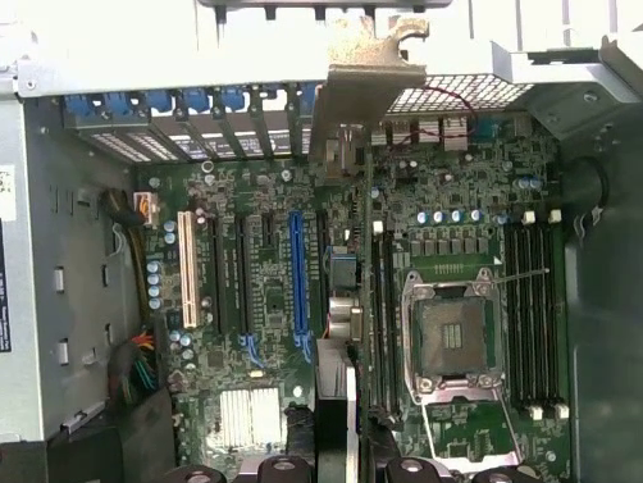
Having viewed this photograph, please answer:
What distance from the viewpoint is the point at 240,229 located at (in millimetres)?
382

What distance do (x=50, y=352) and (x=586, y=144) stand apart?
0.355 m

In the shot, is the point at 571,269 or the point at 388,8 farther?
the point at 388,8

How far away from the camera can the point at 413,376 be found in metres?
0.381

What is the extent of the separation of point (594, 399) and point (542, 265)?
0.103m

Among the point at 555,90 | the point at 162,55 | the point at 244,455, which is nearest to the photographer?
the point at 162,55

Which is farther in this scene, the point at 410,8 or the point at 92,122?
the point at 410,8

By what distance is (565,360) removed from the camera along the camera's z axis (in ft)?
1.273

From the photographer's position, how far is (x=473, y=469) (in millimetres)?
333

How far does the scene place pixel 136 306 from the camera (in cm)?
37.2

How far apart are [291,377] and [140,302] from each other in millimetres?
127

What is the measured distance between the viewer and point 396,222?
0.388 m

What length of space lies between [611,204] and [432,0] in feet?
0.702

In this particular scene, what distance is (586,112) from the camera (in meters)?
0.296

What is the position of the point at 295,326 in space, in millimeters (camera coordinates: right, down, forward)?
(-20, 64, 378)

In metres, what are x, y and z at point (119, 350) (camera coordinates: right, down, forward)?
(-0.130, 0.070, 0.319)

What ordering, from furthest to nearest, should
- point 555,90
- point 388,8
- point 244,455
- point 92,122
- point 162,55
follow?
point 388,8 > point 244,455 > point 555,90 > point 92,122 > point 162,55

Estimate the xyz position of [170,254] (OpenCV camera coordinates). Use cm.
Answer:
(-11.3, 1.0, 37.8)

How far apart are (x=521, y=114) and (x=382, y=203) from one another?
116mm

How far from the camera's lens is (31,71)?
23.4 centimetres

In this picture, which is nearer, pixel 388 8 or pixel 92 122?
pixel 92 122

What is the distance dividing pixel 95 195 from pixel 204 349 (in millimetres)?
138

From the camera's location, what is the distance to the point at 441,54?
0.242 meters
